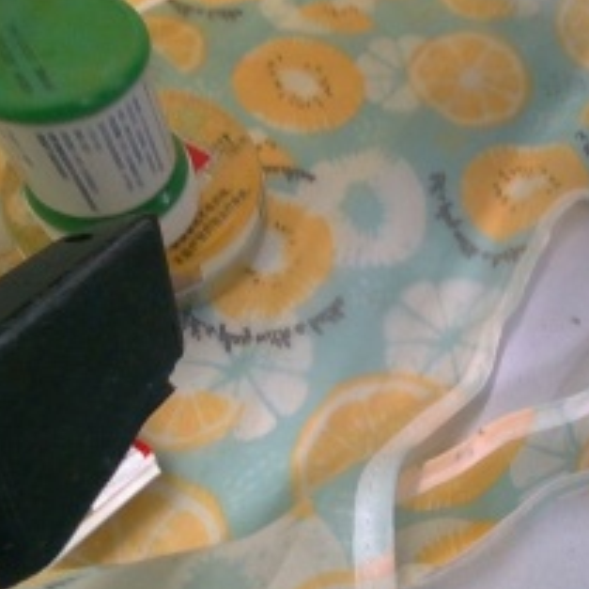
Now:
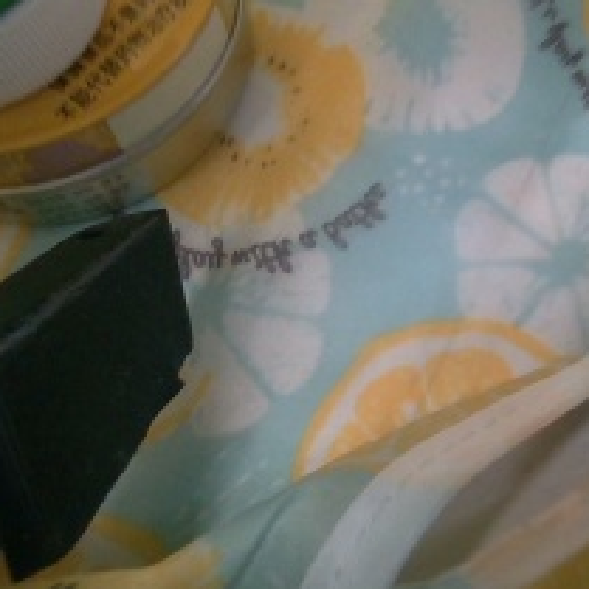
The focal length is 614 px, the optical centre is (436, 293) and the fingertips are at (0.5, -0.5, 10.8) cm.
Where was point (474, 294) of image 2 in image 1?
[395, 359]
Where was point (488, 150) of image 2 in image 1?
[404, 277]
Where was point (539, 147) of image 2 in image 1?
[433, 275]
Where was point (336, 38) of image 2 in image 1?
[315, 211]
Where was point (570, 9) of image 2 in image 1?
[453, 195]
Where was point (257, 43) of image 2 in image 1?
[269, 214]
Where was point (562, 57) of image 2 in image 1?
[447, 223]
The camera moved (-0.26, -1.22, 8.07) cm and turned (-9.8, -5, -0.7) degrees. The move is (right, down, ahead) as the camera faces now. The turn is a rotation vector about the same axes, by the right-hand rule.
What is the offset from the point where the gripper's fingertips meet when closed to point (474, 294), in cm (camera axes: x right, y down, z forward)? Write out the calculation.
In image 1: (395, 359)
Lens distortion: small
With the camera's turn undone = (395, 359) rotated by (9.8, 5, 0.7) degrees = (449, 253)
Shift in y = 253 - 294 = -41 px
Pixels from centre = 253 - 293 = -40 px
Depth = (focal length * move down - pixels from centre * move ahead) / shift = (614 * (-1.22) - (-40) * 8.07) / (-41) = (-749.08 - (-322.8)) / (-41) = -426.28 / (-41) = 10.4 cm
Right of the camera = (x - centre x) * depth / focal length = (474 - 436) * 10.4 / 614 = 0.6 cm
Down from the camera = (y - centre y) * depth / focal length = (294 - 293) * 10.4 / 614 = 0.0 cm
Offset = (right, down, depth) - fingertips = (0.6, 0.0, 10.4) - (0.5, -0.5, 10.8) = (0.1, 0.5, -0.4) cm
Is that point where the fingertips would close? yes
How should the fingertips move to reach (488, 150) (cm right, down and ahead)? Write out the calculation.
In image 1: (404, 277)
Lens distortion: small
With the camera's turn undone = (404, 277) rotated by (9.8, 5, 0.7) degrees = (459, 170)
Shift in x = 459 - 488 = -29 px
Pixels from centre = 459 - 436 = 23 px
Depth = (focal length * move right - pixels from centre * move ahead) / shift = (614 * (-0.26) - 23 * 8.07) / (-29) = (-159.64 - 185.61) / (-29) = -345.25 / (-29) = 11.9 cm
Right of the camera = (x - centre x) * depth / focal length = (488 - 436) * 11.9 / 614 = 1.0 cm
Down from the camera = (y - centre y) * depth / focal length = (150 - 293) * 11.9 / 614 = -2.8 cm
Offset = (right, down, depth) - fingertips = (1.0, -2.8, 11.9) - (0.5, -0.5, 10.8) = (0.5, -2.3, 1.1) cm
Is that point where the fingertips would close? no
